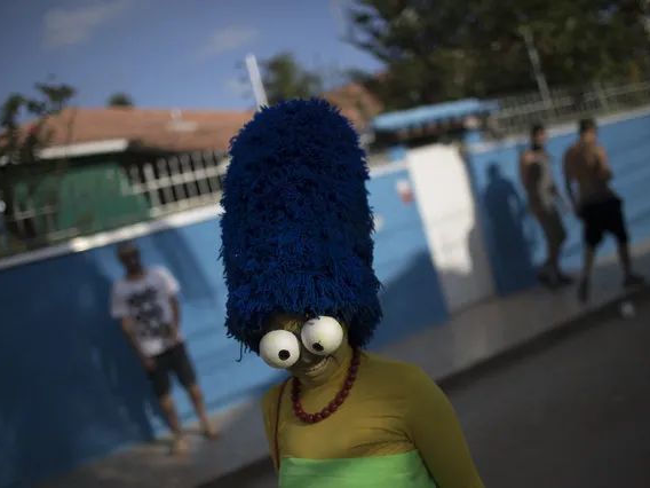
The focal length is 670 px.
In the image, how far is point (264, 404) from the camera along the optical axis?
7.04 ft

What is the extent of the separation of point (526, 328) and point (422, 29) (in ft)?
50.1

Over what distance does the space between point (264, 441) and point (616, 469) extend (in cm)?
274

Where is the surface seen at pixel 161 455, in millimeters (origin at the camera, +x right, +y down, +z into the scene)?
(-1392, 1802, 5719)

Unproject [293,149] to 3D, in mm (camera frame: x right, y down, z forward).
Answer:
(-91, -272, 1934)

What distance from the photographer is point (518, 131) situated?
10070mm

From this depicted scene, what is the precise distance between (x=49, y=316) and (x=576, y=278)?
6570 mm

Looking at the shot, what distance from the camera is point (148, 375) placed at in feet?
18.5

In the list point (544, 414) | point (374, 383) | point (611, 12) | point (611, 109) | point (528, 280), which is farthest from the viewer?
point (611, 12)

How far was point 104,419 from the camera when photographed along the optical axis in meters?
6.00

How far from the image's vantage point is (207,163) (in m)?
7.29

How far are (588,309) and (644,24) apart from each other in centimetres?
708

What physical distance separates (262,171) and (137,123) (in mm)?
15525

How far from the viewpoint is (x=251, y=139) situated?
2.02 m

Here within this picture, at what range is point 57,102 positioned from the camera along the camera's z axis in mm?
6712

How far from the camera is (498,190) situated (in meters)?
9.10

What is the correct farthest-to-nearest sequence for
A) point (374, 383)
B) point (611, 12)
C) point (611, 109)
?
point (611, 12) > point (611, 109) > point (374, 383)

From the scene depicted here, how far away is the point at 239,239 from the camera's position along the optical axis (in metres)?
1.93

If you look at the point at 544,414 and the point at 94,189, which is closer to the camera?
the point at 544,414

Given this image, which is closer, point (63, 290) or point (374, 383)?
point (374, 383)

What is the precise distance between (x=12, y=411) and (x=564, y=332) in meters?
5.19

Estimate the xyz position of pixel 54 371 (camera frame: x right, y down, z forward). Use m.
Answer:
(-2.36, 1.11, 5.83)

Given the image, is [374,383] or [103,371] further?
[103,371]
